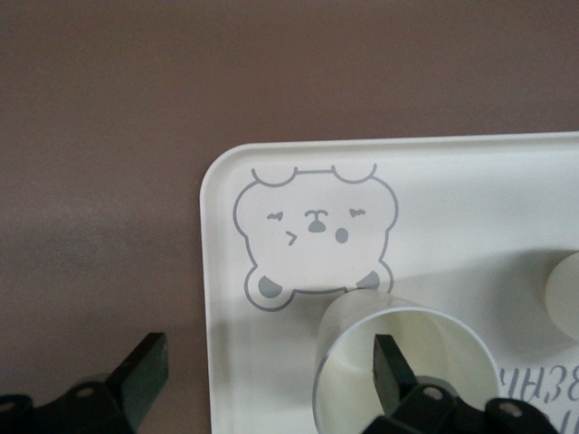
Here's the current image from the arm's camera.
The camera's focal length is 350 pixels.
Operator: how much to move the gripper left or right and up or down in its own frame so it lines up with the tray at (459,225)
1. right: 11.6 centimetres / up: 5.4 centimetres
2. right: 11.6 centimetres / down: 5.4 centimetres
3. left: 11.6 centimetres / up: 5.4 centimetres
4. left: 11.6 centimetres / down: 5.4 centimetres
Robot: 1
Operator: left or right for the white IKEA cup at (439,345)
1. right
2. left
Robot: 1
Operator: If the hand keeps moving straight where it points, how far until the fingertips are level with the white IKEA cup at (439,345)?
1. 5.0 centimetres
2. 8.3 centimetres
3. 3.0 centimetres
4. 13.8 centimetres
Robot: 3
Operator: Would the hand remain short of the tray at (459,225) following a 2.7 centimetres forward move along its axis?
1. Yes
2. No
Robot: 1
